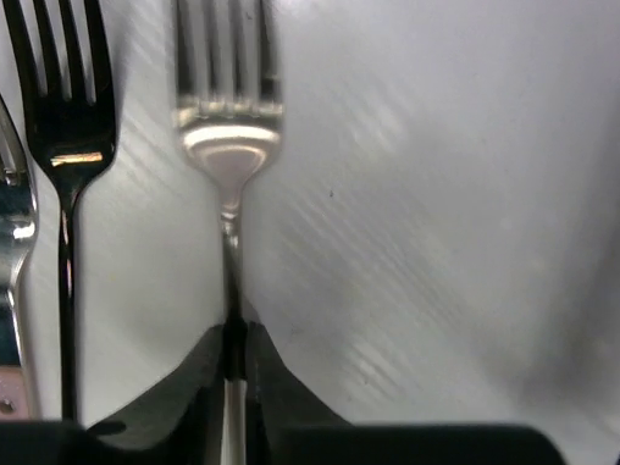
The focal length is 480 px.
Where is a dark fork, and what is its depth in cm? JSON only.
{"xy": [70, 131], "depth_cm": 11.8}
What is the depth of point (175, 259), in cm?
13.6
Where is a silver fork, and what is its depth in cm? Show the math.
Location: (230, 125)
Edges: (183, 150), (279, 148)
Span in pixels = sqrt((279 - 183)^2 + (150 - 148)^2) = 96 px
True span ≈ 2.4 cm
Distance = focal length * true span / span in pixels = 480 * 2.4 / 96 = 12.0 cm
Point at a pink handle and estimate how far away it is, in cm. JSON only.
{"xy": [4, 381], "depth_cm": 14.9}
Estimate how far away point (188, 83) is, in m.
0.115
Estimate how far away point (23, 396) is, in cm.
15.1
